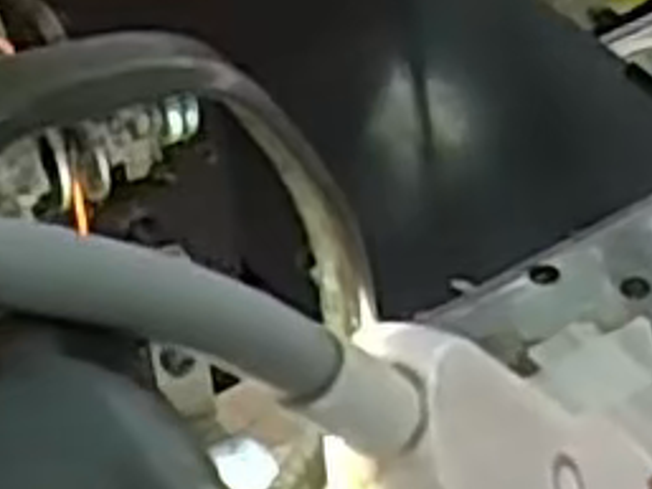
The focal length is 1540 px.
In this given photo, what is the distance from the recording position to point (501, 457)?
189 millimetres

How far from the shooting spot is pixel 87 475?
131mm

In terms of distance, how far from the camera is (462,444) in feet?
0.588

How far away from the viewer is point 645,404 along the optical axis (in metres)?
0.437

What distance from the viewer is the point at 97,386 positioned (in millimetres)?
139

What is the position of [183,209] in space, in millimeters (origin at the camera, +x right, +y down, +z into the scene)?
(-36, -9, 395)

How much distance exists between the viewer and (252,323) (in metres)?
0.153

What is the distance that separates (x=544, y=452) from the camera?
199mm

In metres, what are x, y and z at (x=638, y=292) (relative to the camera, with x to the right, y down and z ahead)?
(0.097, 0.015, 0.473)

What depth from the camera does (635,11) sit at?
0.756 metres

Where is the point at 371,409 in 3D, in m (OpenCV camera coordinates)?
(0.005, 0.018, 0.164)

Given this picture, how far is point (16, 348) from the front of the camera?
14.2 centimetres
